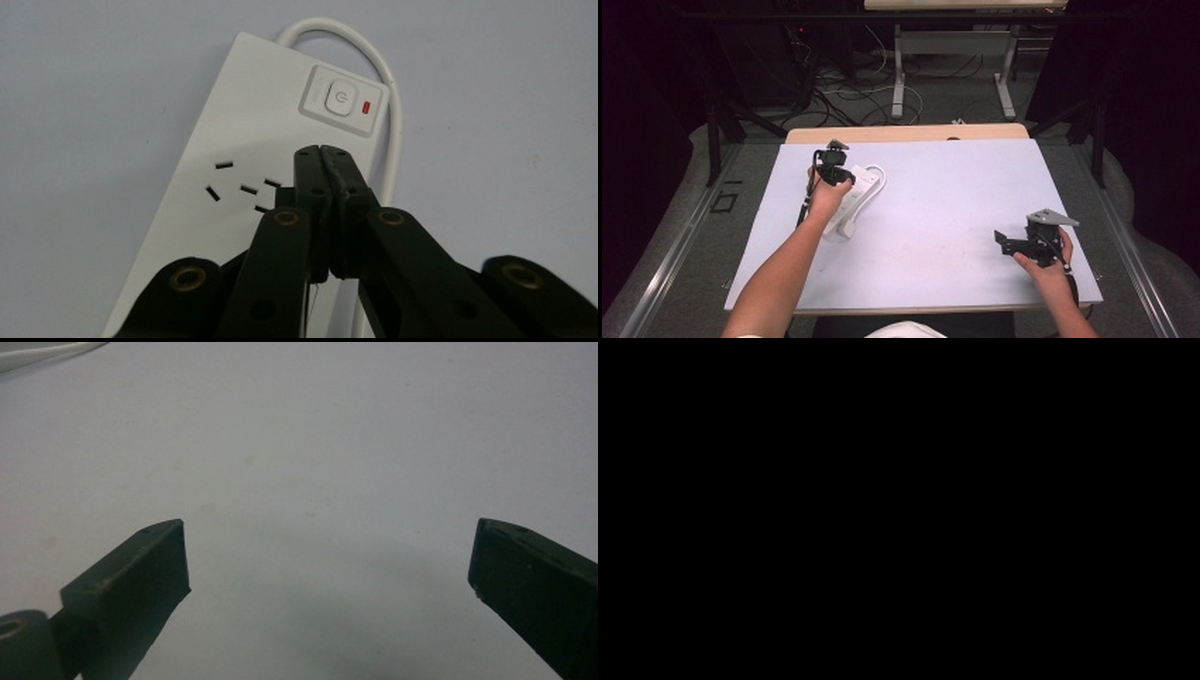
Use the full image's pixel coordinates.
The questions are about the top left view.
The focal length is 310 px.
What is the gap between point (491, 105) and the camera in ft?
0.638

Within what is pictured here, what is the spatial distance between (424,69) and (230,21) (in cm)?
12.4

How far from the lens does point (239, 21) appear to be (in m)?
0.183

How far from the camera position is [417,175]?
0.577 feet

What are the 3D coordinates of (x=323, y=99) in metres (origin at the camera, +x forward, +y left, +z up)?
(0.150, -0.012, 0.034)

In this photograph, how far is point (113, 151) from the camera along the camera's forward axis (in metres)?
0.156

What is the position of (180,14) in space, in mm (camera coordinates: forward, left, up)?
(179, 69, 91)

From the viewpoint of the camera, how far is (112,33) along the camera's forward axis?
6.70 inches

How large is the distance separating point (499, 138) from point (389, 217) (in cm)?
15.7

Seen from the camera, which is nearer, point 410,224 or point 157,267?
point 410,224

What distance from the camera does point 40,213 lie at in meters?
0.144

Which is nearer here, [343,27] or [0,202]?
[0,202]

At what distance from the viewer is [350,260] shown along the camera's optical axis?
0.080 m

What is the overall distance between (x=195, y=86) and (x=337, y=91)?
79 mm

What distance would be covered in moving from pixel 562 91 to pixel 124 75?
276mm

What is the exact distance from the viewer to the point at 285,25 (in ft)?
0.614

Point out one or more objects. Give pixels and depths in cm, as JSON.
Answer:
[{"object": "white power strip", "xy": [247, 141], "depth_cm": 14.2}, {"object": "red lamp", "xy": [367, 109], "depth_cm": 15.3}]

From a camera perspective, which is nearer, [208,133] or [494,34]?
[208,133]
